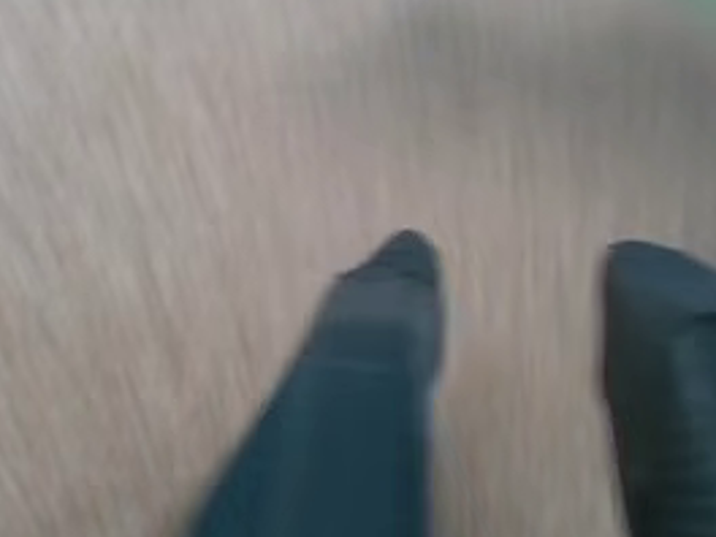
Measured in 3D, the distance from point (39, 52) to point (294, 74) is 45 millimetres.
The camera sees point (80, 63) at a depth of 187 millimetres.
Point (39, 52) appears at a camera distance of 186 millimetres.
Of point (66, 4) and point (630, 413), the one sitting further away is point (66, 4).
The segment joining point (492, 142) and point (66, 4) has a length of 84 millimetres.
Judging by eye, point (294, 74) is 200 millimetres from the camera.
The camera is separated from point (492, 142) by 201 millimetres.
The estimated distance from point (589, 104) to point (80, 63) is 102 millimetres.
